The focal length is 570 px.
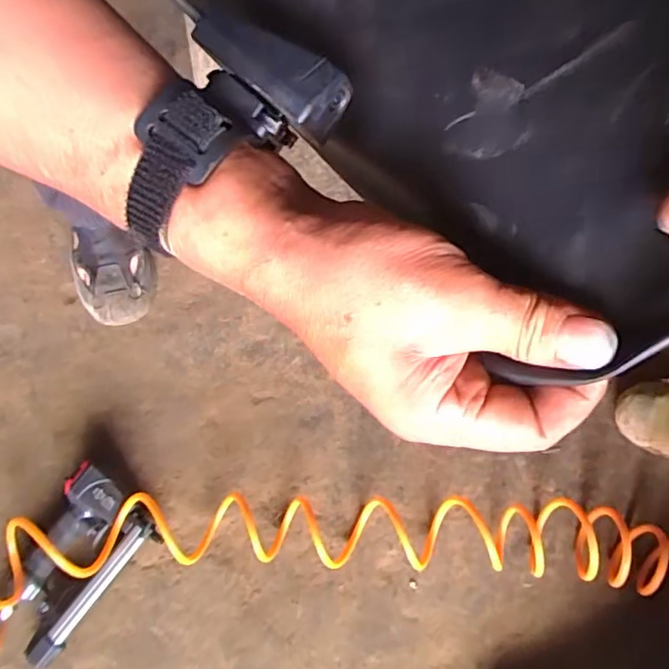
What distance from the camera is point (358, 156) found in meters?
0.283

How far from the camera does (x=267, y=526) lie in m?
0.719

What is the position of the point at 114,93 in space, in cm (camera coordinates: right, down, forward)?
(-8.7, -9.5, 22.5)

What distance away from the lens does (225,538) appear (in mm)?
721

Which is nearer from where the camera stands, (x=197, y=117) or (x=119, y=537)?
(x=197, y=117)

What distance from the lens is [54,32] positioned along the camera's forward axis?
22.6 cm

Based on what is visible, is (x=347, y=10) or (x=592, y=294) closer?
(x=592, y=294)

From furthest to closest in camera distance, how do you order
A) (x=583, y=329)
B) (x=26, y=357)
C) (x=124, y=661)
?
(x=26, y=357), (x=124, y=661), (x=583, y=329)

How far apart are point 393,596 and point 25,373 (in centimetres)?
59.0

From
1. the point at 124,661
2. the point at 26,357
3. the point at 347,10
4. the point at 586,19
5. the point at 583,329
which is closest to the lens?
the point at 583,329

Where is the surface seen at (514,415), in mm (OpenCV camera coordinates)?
(66, 30, 212)

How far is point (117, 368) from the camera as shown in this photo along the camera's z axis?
2.666 feet

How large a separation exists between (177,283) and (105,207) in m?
0.644

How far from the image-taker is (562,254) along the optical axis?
215mm

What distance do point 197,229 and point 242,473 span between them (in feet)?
1.895

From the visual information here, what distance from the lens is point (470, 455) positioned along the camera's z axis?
751 millimetres

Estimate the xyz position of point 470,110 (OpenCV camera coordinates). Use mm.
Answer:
(55, -91, 238)

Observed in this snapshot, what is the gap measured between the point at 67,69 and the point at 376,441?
0.619m

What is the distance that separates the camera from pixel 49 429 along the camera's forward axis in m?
0.767

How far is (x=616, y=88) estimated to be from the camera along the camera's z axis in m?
0.209

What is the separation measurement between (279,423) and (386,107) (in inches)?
22.10

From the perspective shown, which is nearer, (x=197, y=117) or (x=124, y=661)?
(x=197, y=117)

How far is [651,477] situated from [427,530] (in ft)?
0.964
